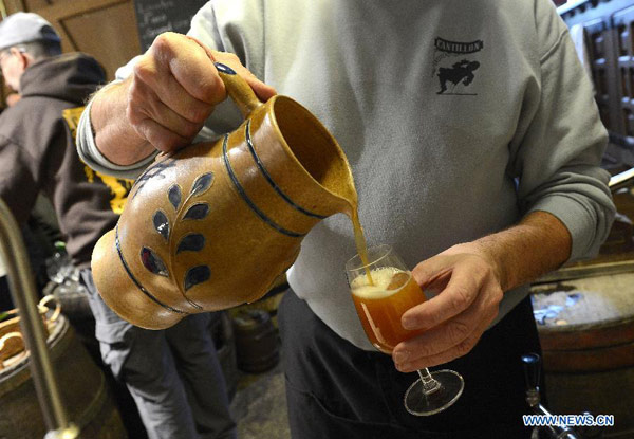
Looking at this photo, what's the depth of the beer glass near (386, 329)? I need it in cm.
Answer:
78.5
In three-dimensional space, how far apart are the beer glass near (386, 329) and the ceramic pitcher near (223, 214)? I need it in cm.
Answer:
21.2
Range to the ceramic pitcher? I need it in cm.
Answer:
66.3
